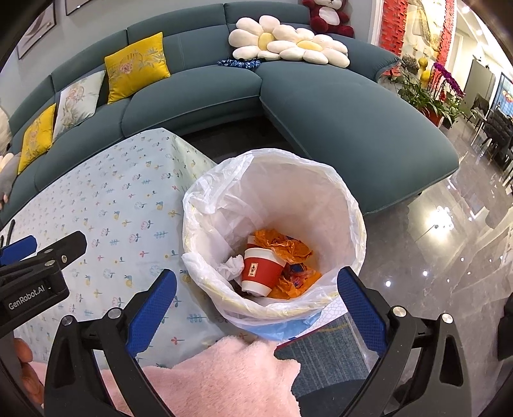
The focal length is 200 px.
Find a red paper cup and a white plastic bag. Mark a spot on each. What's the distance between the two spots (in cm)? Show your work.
Red paper cup: pixel (262, 265), depth: about 36.3 cm
White plastic bag: pixel (260, 189), depth: about 36.5 cm
Difference across the image: about 14.2 cm
Depth difference = 36.5 - 36.3 = 0.2 cm
Straight-line distance = sqrt(difference across the image^2 + depth difference^2) = sqrt(14.2^2 + 0.2^2) = 14.2 cm
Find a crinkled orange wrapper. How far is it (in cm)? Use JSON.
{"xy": [296, 278], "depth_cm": 36.9}
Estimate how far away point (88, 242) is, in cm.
27.1
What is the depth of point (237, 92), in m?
0.789
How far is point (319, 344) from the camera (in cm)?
53.9
